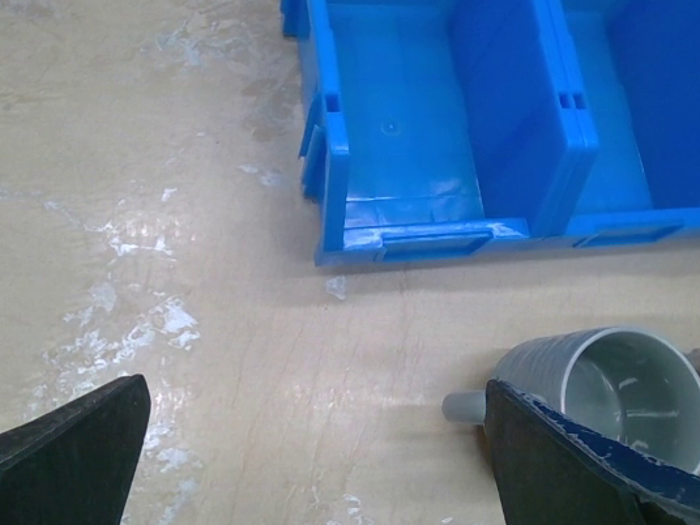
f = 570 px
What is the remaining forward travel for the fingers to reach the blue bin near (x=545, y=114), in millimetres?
233 mm from the fingertips.
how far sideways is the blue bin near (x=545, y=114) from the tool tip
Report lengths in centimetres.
That's 13 cm right.
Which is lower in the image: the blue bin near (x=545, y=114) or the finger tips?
The finger tips are lower in the image.
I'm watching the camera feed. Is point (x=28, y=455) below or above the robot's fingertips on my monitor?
In the image, point (x=28, y=455) is below the robot's fingertips.
